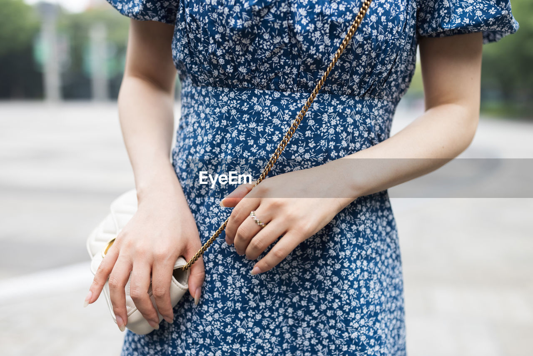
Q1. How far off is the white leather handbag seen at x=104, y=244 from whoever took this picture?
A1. approximately 32.8 in

